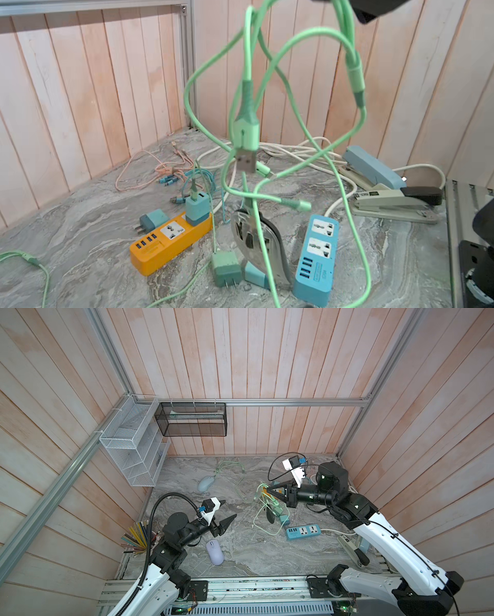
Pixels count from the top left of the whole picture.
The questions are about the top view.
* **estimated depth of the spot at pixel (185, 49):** 86 cm
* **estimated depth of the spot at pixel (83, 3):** 53 cm
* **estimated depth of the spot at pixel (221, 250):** 48 cm
